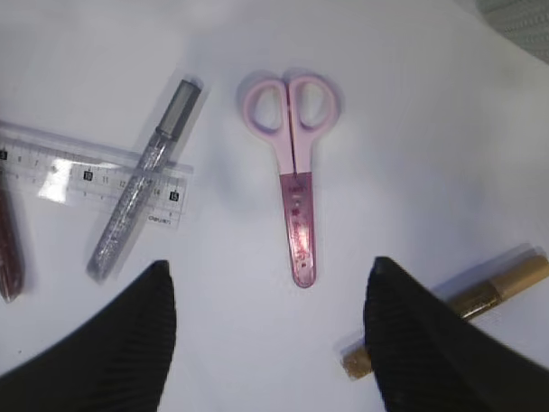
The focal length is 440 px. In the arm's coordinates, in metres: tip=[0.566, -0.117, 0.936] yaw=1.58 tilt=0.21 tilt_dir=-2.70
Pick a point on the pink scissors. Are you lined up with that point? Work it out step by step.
Pink scissors: at (293, 163)
Where the gripper would land: (285, 167)
Offset right in the image ≈ 0.004 m
Offset up in the image ≈ 0.002 m
Image right, in the arm's axes = (cos(yaw), sin(yaw)) = (cos(1.58), sin(1.58)) = (-0.009, 1.000)
Image up, in the arm's axes = (-sin(yaw), cos(yaw)) = (-1.000, -0.009)
Move = offset right × image right + offset up × image up = 0.004 × (-0.009, 1.000) + 0.002 × (-1.000, -0.009) = (-0.002, 0.004) m
Goal = tip + move = (0.566, -0.117) + (-0.002, 0.004) = (0.564, -0.113) m
Distance to move = √((-0.002)² + 0.004²) = 0.004 m
Lined up (within 0.02 m)? 0.004 < 0.02, so yes
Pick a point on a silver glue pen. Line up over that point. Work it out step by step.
Silver glue pen: at (142, 182)
Where the gripper would land: (285, 167)
Offset right in the image ≈ -0.082 m
Offset up in the image ≈ -0.007 m
Image right, in the arm's axes = (cos(yaw), sin(yaw)) = (cos(1.58), sin(1.58)) = (-0.009, 1.000)
Image up, in the arm's axes = (-sin(yaw), cos(yaw)) = (-1.000, -0.009)
Move = offset right × image right + offset up × image up = -0.082 × (-0.009, 1.000) + (-0.007) × (-1.000, -0.009) = (0.008, -0.082) m
Goal = tip + move = (0.566, -0.117) + (0.008, -0.082) = (0.574, -0.199) m
Distance to move = √(0.008² + (-0.082)²) = 0.082 m
Lined up before moving (within 0.02 m)? 0.082 ≥ 0.02, so no
